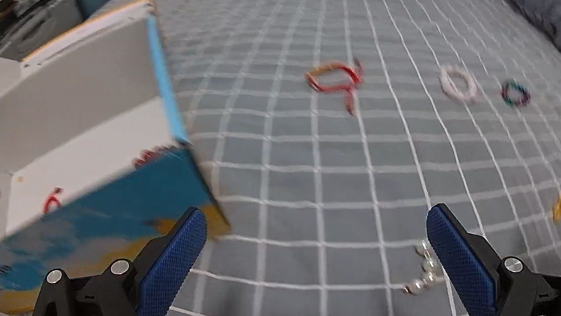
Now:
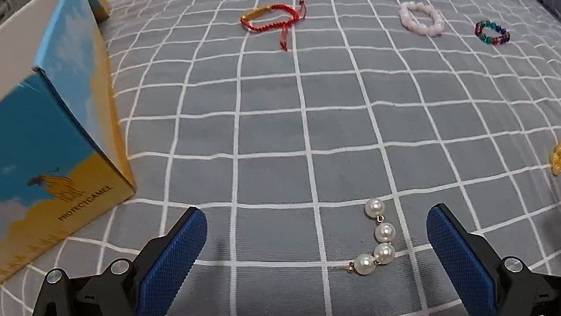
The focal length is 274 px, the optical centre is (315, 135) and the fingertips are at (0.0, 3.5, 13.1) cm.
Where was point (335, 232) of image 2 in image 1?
[395, 264]
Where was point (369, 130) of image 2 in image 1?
[418, 186]
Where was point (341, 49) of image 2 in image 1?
[395, 114]
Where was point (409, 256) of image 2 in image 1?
[446, 281]
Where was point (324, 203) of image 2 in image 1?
[387, 243]
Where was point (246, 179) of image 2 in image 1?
[329, 224]
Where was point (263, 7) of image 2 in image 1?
[325, 66]
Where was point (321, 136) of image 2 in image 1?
[384, 191]
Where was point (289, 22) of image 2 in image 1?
[351, 85]
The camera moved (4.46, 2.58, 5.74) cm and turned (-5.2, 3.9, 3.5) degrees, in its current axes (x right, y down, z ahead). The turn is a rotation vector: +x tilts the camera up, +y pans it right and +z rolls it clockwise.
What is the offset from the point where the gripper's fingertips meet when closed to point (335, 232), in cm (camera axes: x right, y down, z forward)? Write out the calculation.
Match in image 1: (395, 264)
Lens distortion: too large to triangulate
Depth by eye ≈ 14.9 cm
Right of the camera ≈ 1.1 cm
Down from the camera ≈ 5.6 cm
From the fingertips = (right, down, depth) − fingertips = (1.1, 5.6, 14.9) − (0.0, 3.5, 13.1) = (1.1, 2.1, 1.8) cm
Between the fingers? no
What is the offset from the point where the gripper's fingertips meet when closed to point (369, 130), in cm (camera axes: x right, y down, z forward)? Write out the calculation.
Match in image 1: (418, 186)
Lens distortion: too large to triangulate
Depth by eye ≈ 19.3 cm
Right of the camera = (x − centre x) × depth / focal length = (369 − 315) × 19.3 / 274 = 3.8 cm
Down from the camera = (y − centre y) × depth / focal length = (130 − 135) × 19.3 / 274 = -0.4 cm
From the fingertips = (right, down, depth) − fingertips = (3.8, -0.4, 19.3) − (0.0, 3.5, 13.1) = (3.8, -3.9, 6.2) cm
Between the fingers? no
